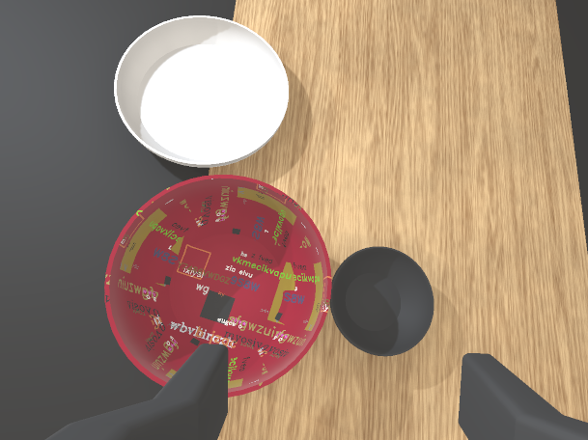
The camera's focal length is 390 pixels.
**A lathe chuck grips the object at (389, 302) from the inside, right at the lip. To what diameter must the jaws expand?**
3.3 inches

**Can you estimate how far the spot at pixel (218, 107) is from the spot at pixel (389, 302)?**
9.2 inches

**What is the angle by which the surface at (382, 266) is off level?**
45°

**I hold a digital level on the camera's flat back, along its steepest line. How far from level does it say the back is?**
17°

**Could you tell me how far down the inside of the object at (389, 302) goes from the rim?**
0.9 inches

